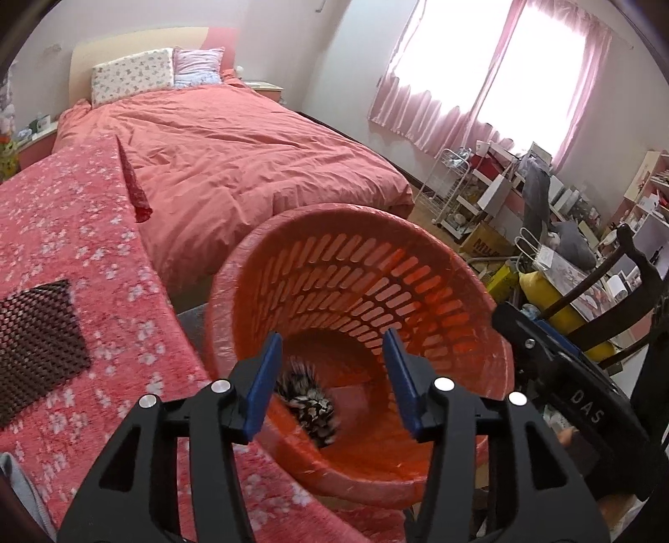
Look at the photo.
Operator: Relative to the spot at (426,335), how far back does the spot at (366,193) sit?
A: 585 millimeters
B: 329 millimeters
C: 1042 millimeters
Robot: A: 585 millimeters
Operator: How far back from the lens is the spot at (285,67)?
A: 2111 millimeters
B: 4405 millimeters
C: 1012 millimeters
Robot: A: 2111 millimeters
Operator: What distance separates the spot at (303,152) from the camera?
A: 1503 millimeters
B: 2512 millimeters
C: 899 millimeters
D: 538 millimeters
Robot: C: 899 millimeters
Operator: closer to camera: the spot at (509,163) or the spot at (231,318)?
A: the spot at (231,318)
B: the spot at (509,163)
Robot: A: the spot at (231,318)
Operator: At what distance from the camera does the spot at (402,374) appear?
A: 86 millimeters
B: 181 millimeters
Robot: A: 86 millimeters
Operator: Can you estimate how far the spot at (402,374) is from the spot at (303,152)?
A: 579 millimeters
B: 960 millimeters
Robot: B: 960 millimeters
